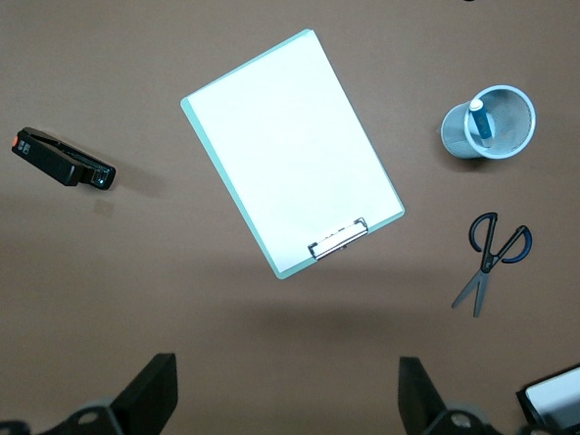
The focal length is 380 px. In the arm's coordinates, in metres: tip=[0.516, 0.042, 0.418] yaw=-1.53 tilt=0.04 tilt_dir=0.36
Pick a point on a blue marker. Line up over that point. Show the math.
Blue marker: at (477, 111)
Where the gripper would land: (309, 245)
Offset right in the image ≈ 0.210 m
Offset up in the image ≈ 0.176 m
Image right, in the arm's axes = (cos(yaw), sin(yaw)) = (cos(-1.53), sin(-1.53)) = (0.041, -0.999)
Image up, in the arm's axes = (-sin(yaw), cos(yaw)) = (0.999, 0.041)
Move = offset right × image right + offset up × image up = 0.210 × (0.041, -0.999) + 0.176 × (0.999, 0.041) = (0.184, -0.203) m
New position = tip + move = (0.516, 0.042) + (0.184, -0.203) = (0.700, -0.161) m
Distance to move = √(0.184² + (-0.203)²) = 0.274 m
Lined up already (within 0.02 m)? 0.274 ≥ 0.02, so no
